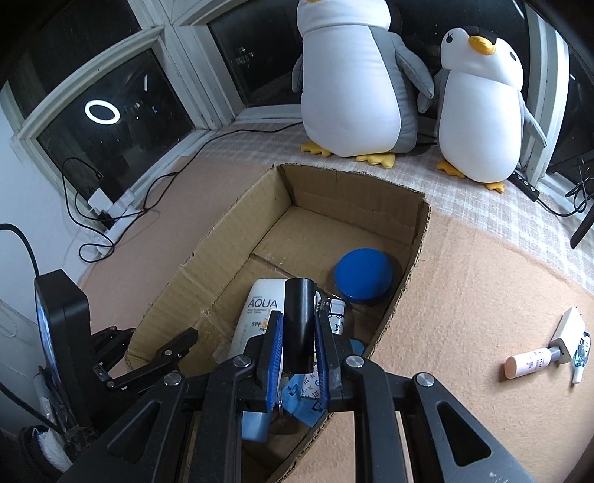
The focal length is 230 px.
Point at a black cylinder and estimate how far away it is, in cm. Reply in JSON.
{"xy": [299, 327], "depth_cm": 11.4}
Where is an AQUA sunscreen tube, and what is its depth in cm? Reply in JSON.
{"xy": [259, 316], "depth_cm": 18.3}
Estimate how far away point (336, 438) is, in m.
0.140
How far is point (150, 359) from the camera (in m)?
0.183
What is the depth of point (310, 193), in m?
0.250
